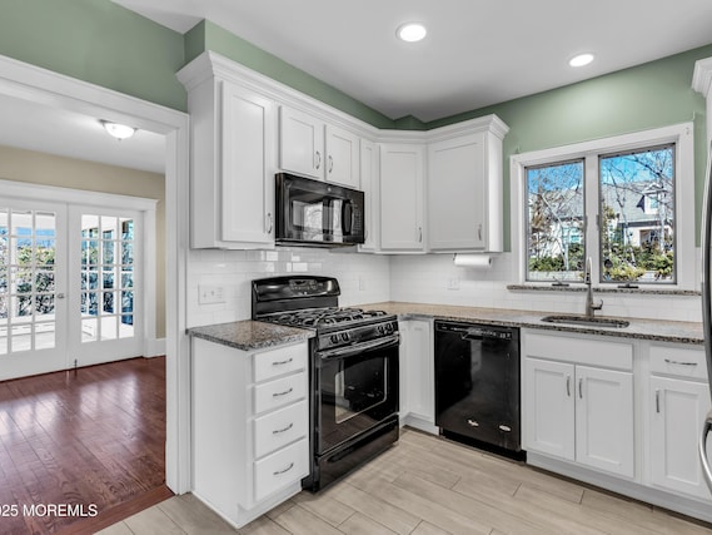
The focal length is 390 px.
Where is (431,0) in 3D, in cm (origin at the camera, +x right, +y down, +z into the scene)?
(41, -145, 210)

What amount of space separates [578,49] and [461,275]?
1858 millimetres

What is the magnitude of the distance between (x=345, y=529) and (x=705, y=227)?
6.54 feet

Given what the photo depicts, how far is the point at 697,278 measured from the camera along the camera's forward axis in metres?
2.44

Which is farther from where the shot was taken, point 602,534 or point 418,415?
point 418,415

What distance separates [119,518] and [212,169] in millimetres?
1912

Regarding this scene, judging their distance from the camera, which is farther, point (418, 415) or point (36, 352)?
point (36, 352)

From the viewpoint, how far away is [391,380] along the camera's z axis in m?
2.82

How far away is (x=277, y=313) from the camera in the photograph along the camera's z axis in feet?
9.22

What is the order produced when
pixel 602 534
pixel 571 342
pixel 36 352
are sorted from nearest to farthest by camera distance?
pixel 602 534
pixel 571 342
pixel 36 352

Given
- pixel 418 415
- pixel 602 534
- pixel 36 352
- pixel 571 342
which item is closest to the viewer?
pixel 602 534

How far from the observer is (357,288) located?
357 cm

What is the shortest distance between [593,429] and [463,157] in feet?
6.99

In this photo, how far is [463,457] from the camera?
263cm

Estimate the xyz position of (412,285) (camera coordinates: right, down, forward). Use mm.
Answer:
(558, 172, 3811)

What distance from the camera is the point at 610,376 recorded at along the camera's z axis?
2.16m

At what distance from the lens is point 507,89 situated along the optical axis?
3095 mm

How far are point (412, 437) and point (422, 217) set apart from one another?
179 cm

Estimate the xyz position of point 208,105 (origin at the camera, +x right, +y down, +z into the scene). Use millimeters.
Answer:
(-836, -919, 2262)

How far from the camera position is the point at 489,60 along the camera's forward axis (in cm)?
268

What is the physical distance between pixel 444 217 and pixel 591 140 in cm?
121

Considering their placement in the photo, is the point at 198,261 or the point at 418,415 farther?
the point at 418,415

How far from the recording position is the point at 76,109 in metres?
2.03
